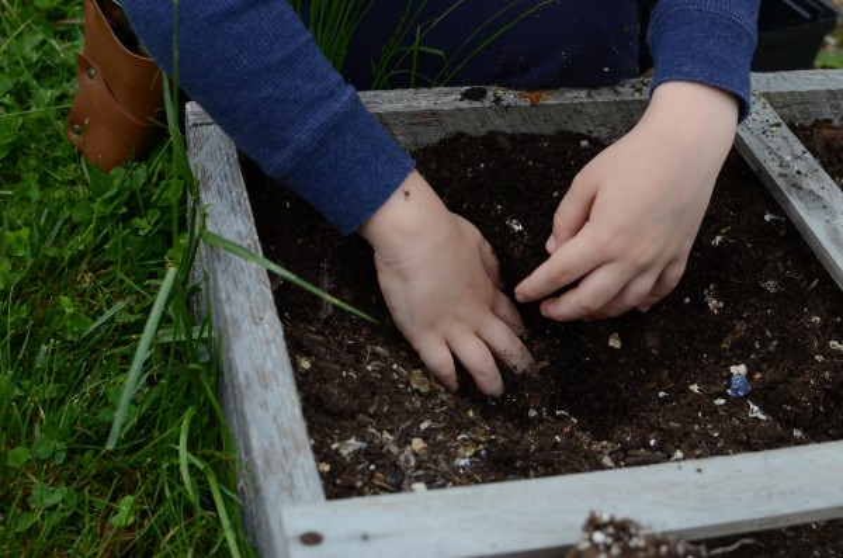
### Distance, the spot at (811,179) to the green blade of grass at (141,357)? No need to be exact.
Roughly 45 centimeters in a straight line.

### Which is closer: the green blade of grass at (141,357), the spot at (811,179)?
The green blade of grass at (141,357).

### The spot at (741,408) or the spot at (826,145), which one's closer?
The spot at (741,408) is closer.

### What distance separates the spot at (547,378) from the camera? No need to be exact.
That's 100 centimeters.

